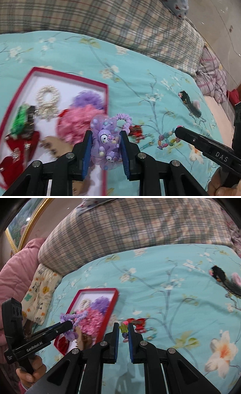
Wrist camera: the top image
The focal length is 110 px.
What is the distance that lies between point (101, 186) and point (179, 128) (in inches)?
6.75

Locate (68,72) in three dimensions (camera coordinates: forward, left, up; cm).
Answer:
(28.8, 14.2, 7.3)

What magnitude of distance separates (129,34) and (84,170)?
498 mm

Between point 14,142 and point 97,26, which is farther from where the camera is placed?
point 97,26

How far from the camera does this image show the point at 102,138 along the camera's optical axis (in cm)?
10.1

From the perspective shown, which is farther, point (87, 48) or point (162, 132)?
point (87, 48)

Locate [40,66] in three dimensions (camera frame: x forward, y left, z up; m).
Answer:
(0.251, 0.217, 0.091)

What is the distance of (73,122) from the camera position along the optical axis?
0.545 feet

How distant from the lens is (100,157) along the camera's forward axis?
10.1cm

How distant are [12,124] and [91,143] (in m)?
0.188

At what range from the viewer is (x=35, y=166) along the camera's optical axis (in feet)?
0.169

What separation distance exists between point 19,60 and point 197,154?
2.080 ft

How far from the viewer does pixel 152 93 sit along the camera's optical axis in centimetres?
39.3

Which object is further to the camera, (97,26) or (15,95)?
(97,26)

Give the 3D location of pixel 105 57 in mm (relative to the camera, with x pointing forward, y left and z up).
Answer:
(379, 47, 139)

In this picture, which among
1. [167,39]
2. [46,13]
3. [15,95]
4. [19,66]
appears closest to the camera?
[15,95]

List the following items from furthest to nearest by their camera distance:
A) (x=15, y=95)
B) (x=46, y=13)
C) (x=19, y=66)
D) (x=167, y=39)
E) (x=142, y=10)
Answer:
(x=167, y=39) > (x=142, y=10) > (x=46, y=13) > (x=19, y=66) > (x=15, y=95)

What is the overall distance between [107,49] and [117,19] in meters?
0.137

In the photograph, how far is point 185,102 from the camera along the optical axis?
45.0 cm

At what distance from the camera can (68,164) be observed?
0.063 meters

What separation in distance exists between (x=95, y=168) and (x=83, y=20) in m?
0.449

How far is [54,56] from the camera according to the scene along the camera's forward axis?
28.4 cm

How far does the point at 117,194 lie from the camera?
16.5 cm
